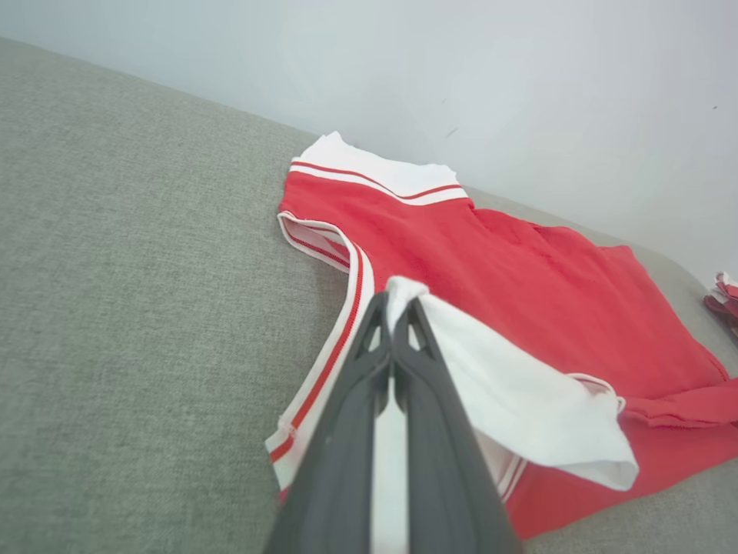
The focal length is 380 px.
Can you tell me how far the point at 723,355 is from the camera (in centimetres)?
37.7

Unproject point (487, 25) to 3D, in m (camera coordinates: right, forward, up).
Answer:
(0.142, 0.446, 0.303)

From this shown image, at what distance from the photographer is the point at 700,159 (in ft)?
1.995

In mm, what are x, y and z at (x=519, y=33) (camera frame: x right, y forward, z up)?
(185, 455, 301)

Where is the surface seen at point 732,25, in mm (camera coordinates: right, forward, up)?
(494, 466, 346)

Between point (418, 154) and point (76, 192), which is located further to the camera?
point (418, 154)

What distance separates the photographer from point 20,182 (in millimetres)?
189

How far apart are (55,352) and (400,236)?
0.619ft

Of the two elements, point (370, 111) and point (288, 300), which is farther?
point (370, 111)

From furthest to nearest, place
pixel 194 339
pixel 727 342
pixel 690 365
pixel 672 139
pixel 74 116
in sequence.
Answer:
1. pixel 672 139
2. pixel 727 342
3. pixel 690 365
4. pixel 74 116
5. pixel 194 339

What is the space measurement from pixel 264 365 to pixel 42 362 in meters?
0.081

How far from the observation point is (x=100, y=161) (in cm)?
21.9

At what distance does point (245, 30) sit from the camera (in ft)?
1.397

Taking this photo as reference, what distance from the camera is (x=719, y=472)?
9.59 inches

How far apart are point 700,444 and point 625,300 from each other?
0.135 metres

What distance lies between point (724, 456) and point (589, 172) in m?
0.481

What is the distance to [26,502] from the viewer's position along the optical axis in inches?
4.41

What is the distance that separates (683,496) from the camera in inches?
8.42

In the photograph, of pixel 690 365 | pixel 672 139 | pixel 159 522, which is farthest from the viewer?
pixel 672 139

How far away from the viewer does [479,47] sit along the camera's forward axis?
46.2cm

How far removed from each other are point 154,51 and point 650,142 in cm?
71.2

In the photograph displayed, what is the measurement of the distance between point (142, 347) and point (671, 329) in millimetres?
434

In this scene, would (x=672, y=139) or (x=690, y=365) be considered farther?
(x=672, y=139)
